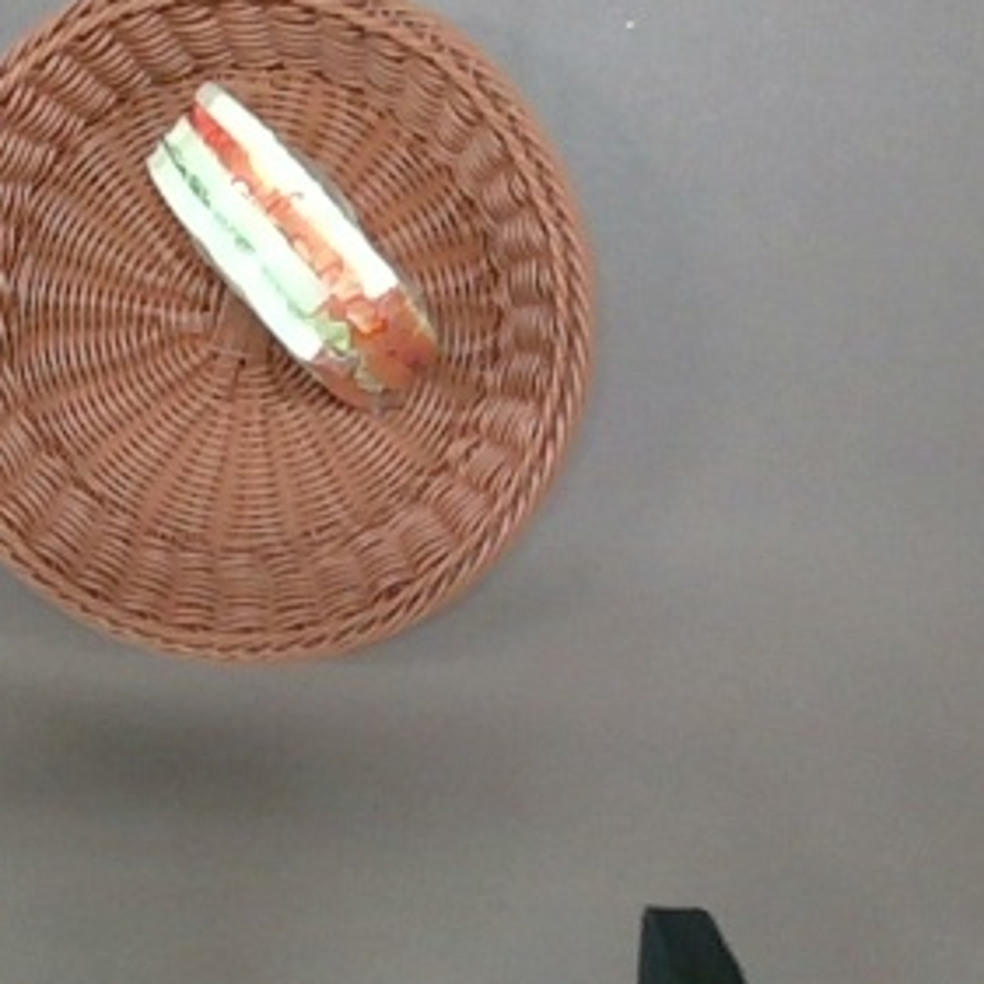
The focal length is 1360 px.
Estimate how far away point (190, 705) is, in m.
0.658
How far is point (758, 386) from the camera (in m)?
0.630
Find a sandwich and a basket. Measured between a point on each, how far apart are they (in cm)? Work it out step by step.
Sandwich: at (292, 246), depth ≈ 51.4 cm
Basket: at (68, 425), depth ≈ 62.2 cm
Gap across the image ≈ 12.4 cm
Depth gap = 62.2 - 51.4 = 10.8 cm
Total distance = √(gap across the image² + depth gap²) = √(12.4² + 10.8²) = 16.4 cm
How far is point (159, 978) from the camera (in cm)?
68.3
